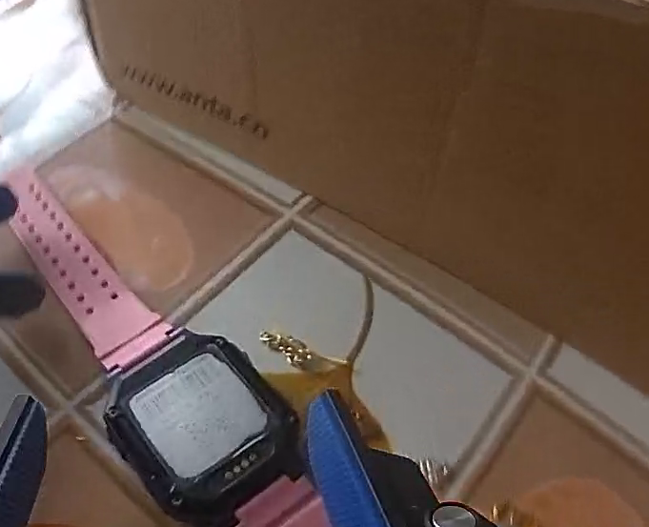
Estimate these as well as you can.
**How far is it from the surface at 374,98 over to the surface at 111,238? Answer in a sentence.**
The estimated distance from the surface at 111,238 to the surface at 374,98 is 100 mm.

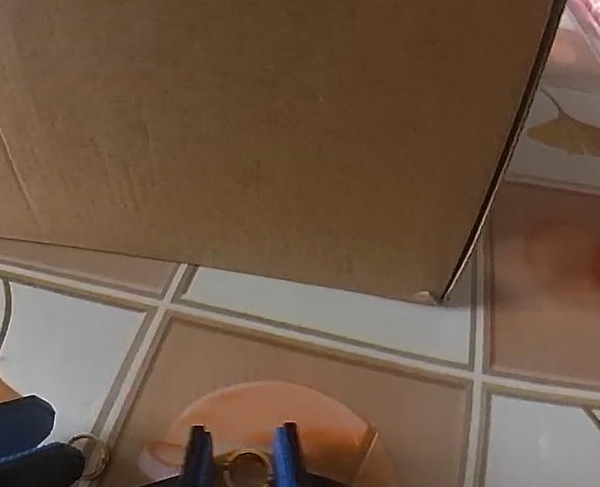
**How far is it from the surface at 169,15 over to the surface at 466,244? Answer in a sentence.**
The estimated distance from the surface at 466,244 to the surface at 169,15 is 92 mm.

